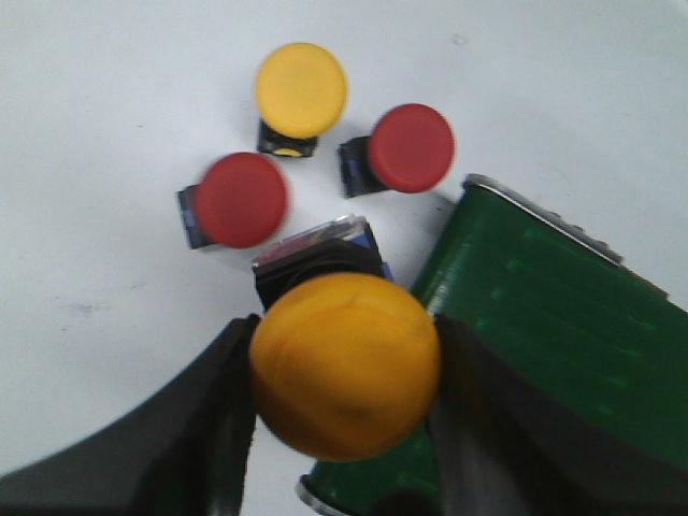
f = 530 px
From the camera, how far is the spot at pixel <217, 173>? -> It's about 20.8 centimeters away.
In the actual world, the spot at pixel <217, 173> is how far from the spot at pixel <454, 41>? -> Just about 17.3 centimeters.
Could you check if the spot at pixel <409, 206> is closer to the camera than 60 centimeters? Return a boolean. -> True
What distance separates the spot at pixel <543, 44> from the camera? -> Maybe 31.6 centimeters.
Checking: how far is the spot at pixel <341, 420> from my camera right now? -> Close to 10.4 centimeters.
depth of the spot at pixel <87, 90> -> It's about 26.9 centimeters away.
